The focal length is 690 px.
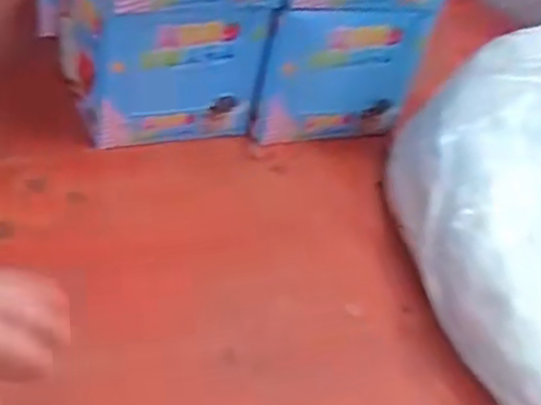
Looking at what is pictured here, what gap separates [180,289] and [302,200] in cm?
15.1

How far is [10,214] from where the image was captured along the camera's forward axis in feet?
1.610

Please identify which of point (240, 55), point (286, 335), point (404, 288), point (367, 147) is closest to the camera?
point (286, 335)

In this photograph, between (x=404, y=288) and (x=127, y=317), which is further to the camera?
(x=404, y=288)

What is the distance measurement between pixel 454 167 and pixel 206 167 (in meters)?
0.207

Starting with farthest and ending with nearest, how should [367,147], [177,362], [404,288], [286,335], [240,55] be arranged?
[367,147] → [240,55] → [404,288] → [286,335] → [177,362]

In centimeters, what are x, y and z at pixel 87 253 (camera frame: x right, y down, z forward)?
(-12.5, 3.5, 46.4)

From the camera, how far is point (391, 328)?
1.608ft

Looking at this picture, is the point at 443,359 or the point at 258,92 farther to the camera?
the point at 258,92

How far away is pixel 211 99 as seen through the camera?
605mm

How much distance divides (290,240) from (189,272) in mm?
89

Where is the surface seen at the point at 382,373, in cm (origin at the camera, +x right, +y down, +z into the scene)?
(6.8, 10.5, 46.0)

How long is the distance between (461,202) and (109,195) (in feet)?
0.830

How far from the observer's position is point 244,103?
2.046 ft

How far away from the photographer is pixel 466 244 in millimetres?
474

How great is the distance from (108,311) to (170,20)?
0.237 m

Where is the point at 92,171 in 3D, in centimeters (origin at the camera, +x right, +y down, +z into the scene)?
(-14.6, -2.5, 55.6)

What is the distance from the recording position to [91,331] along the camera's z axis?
0.414m

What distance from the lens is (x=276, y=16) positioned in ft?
1.872

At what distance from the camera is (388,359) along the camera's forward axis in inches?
18.49

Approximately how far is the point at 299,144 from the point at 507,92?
192 millimetres

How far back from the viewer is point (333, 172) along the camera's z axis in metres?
0.621

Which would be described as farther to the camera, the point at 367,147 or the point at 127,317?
the point at 367,147
